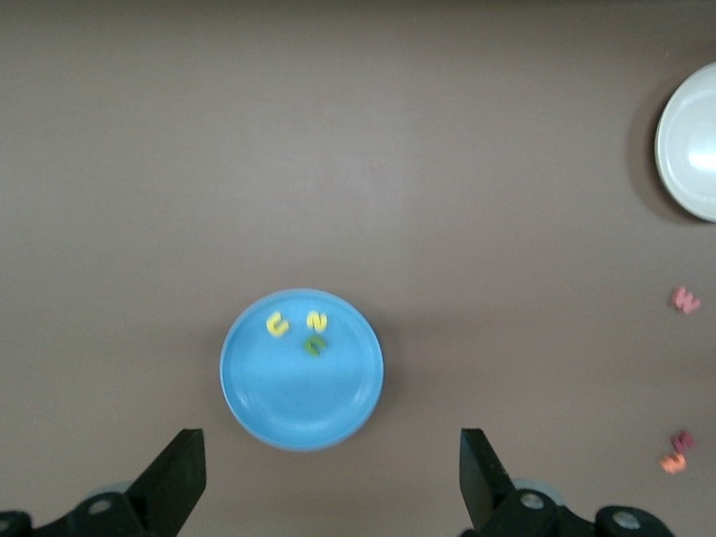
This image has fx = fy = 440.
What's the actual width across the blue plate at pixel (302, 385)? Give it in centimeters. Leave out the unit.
19.9

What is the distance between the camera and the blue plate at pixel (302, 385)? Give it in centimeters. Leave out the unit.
54.9

